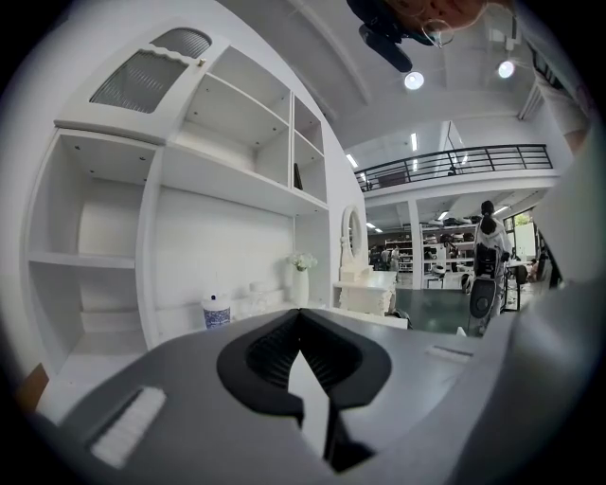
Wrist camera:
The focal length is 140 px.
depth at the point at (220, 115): 41.8 centimeters.
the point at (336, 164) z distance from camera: 150.5 centimeters.
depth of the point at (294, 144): 63.8 centimeters.
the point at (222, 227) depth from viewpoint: 54.2 centimeters.
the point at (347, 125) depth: 420.2 centimeters.
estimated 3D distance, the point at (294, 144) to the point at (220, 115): 36.7 centimeters.
